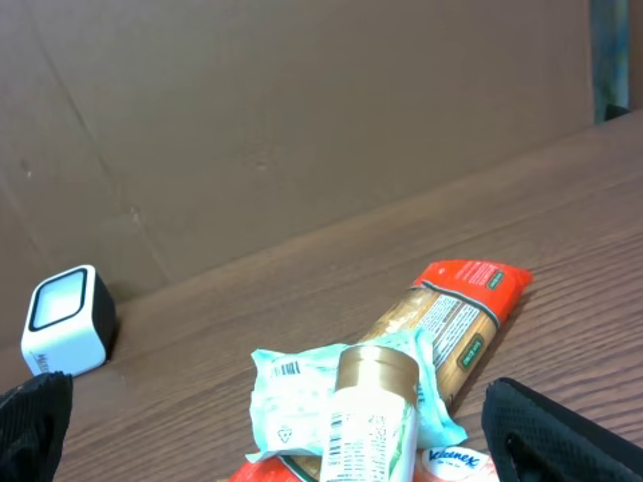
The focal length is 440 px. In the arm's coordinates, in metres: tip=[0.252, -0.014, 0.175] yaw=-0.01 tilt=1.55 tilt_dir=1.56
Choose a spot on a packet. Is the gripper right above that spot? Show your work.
Packet: pixel (295, 382)
Where the gripper would land: below the image
Gap right in the image ≈ -0.036 m
Gap up in the image ≈ 0.149 m
Image right, in the arm's axes = (cos(yaw), sin(yaw)) = (cos(-0.01), sin(-0.01)) = (1.000, -0.010)
Image up, in the arm's axes = (-sin(yaw), cos(yaw)) = (0.010, 1.000)
Move = gap right * image right + gap up * image up = -0.036 * (1.000, -0.010) + 0.149 * (0.010, 1.000) = (-0.035, 0.149) m
New position = tip + move = (0.252, -0.014) + (-0.035, 0.149) = (0.217, 0.135) m
Length of the move = sqrt((-0.035)^2 + 0.149^2) = 0.153 m
Lined up (within 0.02 m)? 0.153 >= 0.02, so no
